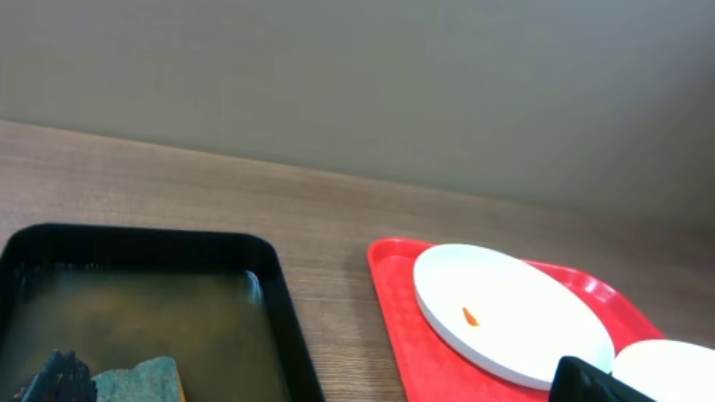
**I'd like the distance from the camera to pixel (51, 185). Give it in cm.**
42.3

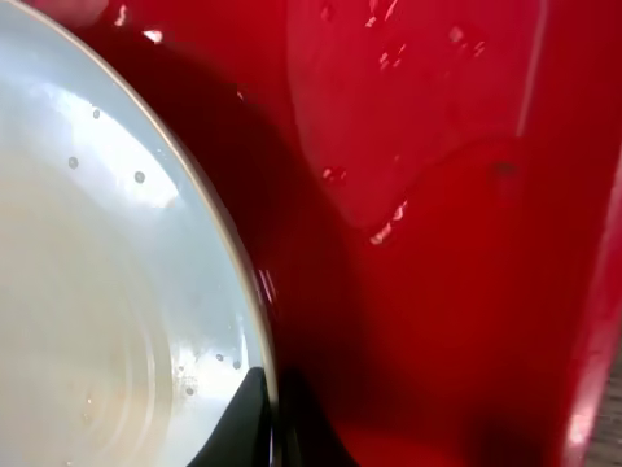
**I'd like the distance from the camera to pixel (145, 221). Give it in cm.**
9.7

